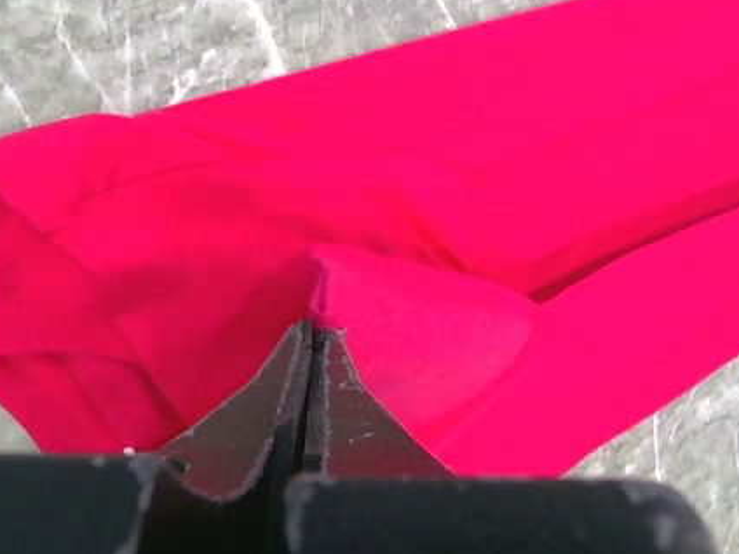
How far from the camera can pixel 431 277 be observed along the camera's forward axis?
0.343 meters

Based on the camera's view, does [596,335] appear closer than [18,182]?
No

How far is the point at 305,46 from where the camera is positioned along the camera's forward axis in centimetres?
34.7

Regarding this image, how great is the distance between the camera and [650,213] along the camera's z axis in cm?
44.5

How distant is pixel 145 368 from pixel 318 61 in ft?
0.577

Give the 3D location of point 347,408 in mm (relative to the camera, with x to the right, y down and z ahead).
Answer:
(-3, 19, 97)

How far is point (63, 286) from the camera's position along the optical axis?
27.9cm

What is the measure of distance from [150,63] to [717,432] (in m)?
0.423

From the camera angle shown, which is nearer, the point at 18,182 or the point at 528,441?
the point at 18,182

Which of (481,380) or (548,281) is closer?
(481,380)

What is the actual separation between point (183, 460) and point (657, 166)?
43.7cm

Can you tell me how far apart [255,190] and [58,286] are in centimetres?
9.7

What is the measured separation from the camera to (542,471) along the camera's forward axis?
38.7cm

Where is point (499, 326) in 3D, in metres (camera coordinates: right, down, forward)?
(0.067, 0.026, 0.356)

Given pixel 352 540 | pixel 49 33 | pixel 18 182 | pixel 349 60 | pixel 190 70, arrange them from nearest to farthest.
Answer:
pixel 352 540 < pixel 18 182 < pixel 49 33 < pixel 190 70 < pixel 349 60

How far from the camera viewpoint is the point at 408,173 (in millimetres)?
360

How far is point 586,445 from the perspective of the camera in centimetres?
40.3

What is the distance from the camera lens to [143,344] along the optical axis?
29.4 centimetres

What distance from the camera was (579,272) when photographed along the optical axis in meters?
0.415

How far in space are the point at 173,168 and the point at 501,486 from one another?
0.286m

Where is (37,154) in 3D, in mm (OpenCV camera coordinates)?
(-134, -49, 267)

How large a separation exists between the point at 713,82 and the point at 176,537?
0.529 metres

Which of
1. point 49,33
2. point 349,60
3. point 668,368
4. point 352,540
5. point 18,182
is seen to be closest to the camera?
point 352,540
